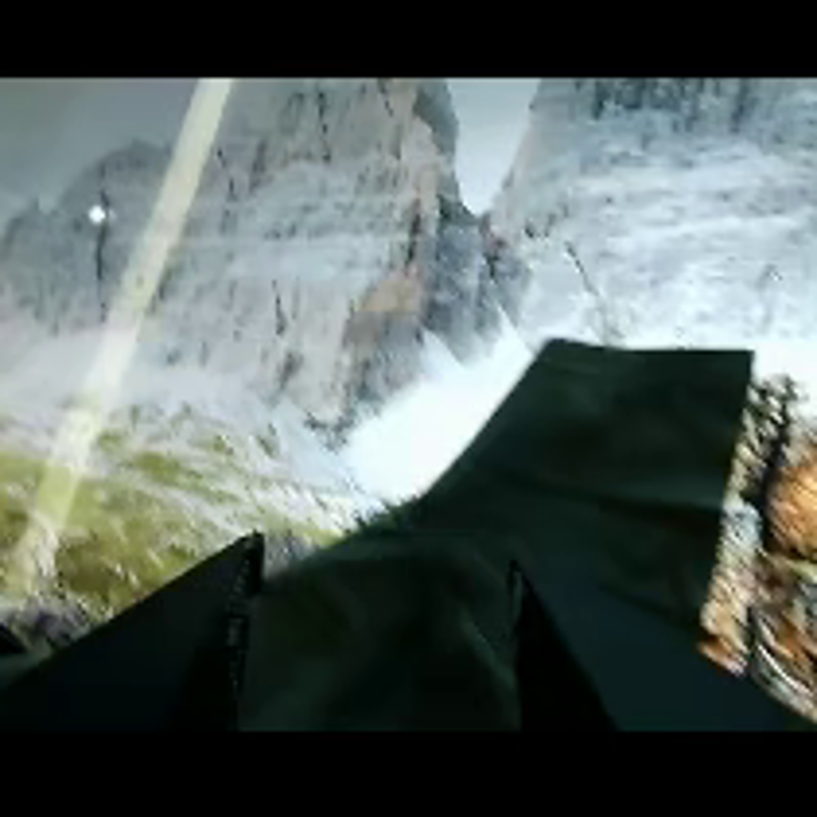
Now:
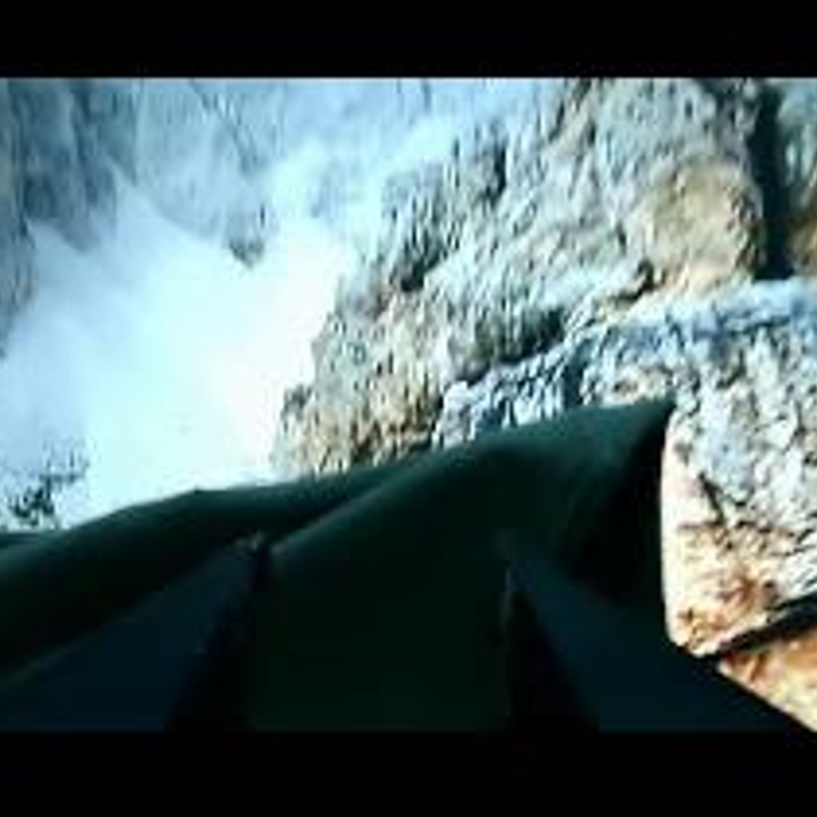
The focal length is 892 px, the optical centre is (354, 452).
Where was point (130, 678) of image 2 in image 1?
on the gripper
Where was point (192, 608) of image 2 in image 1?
on the gripper
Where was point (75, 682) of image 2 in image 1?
on the gripper
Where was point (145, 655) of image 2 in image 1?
on the gripper
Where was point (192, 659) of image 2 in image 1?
on the gripper
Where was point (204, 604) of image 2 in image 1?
on the gripper
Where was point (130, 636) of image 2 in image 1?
on the gripper
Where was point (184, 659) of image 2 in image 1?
on the gripper
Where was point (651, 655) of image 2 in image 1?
on the gripper
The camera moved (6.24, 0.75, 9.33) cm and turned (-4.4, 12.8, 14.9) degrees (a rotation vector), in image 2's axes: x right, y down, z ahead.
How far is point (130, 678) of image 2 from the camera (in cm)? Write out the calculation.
Same point in image 1: it moves with the camera, so can't triangulate
Depth by eye ≈ 10.4 cm
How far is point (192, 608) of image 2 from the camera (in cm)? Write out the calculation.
Same point in image 1: it moves with the camera, so can't triangulate
Depth by eye ≈ 12.5 cm
